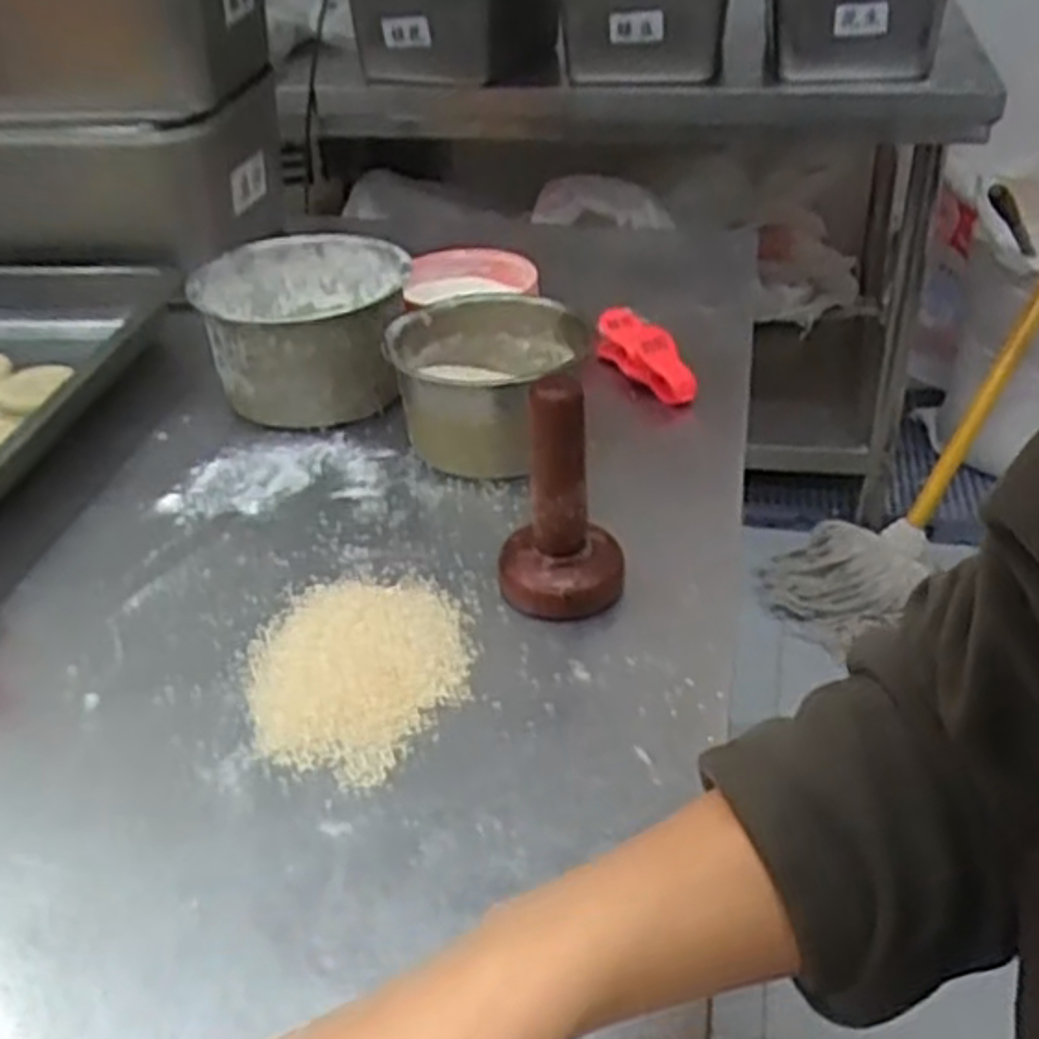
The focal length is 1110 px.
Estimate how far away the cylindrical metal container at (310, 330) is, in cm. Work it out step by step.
Opposite edges: (186, 299), (403, 299)
Real span: about 15.4 cm
Span in pixels = 403 - 186 = 217 px
Depth = focal length * real span / span in pixels = 1110 * 15.4 / 217 = 78.8 cm
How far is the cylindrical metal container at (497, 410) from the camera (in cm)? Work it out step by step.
Opposite edges: (384, 347), (591, 347)
Real span: about 13.7 cm
Span in pixels = 591 - 384 = 207 px
Depth = focal length * real span / span in pixels = 1110 * 13.7 / 207 = 73.5 cm
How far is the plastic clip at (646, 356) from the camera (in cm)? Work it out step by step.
Opposite edges: (597, 320), (697, 390)
Real span: about 8.8 cm
Span in pixels = sqrt((697 - 597)^2 + (390 - 320)^2) = 122 px
Depth = focal length * real span / span in pixels = 1110 * 8.8 / 122 = 80.1 cm
